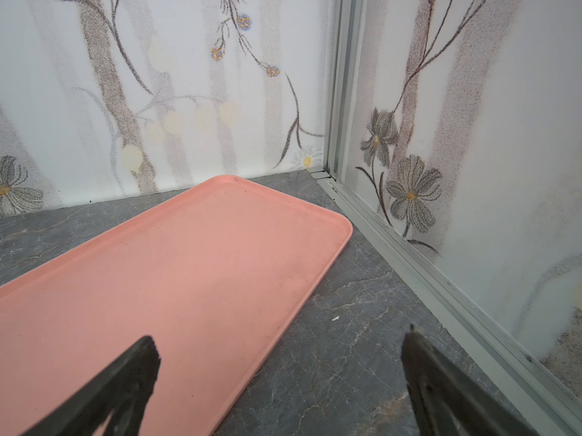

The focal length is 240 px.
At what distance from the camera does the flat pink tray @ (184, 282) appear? 27.2 cm.
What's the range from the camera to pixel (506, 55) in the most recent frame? 23.2 cm.
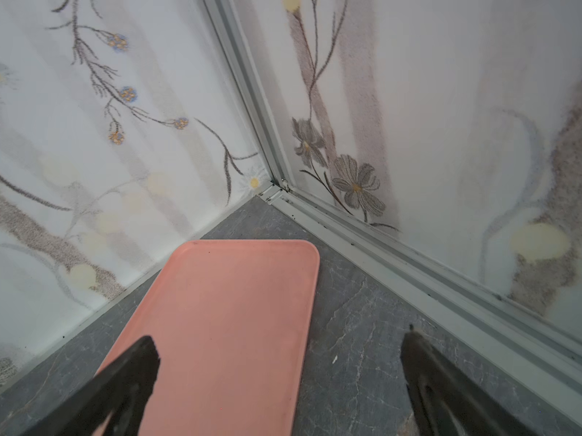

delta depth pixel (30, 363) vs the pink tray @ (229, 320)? 7.5 cm.
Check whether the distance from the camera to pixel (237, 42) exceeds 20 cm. Yes.
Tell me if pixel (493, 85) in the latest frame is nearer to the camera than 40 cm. Yes.
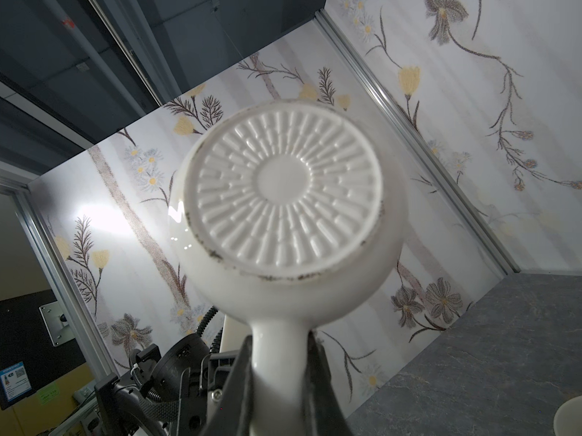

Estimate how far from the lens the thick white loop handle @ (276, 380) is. 7.1 cm.
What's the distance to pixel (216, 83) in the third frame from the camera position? 74.6 cm.
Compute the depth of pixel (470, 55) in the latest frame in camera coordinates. 54.4 cm.
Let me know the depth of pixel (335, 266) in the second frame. 33.4 cm.
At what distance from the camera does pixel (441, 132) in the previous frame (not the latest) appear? 23.4 cm.
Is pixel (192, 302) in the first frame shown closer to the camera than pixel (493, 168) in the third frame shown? Yes.
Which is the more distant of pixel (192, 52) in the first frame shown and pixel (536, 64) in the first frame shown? Pixel (192, 52) in the first frame shown.
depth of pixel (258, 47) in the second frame 35.8 cm.
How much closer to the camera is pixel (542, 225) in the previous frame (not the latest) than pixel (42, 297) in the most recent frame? 44.7 cm.
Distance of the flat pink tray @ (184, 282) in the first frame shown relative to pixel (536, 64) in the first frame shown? 38.3 cm.
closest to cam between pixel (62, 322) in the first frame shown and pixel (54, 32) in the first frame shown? Pixel (62, 322) in the first frame shown.
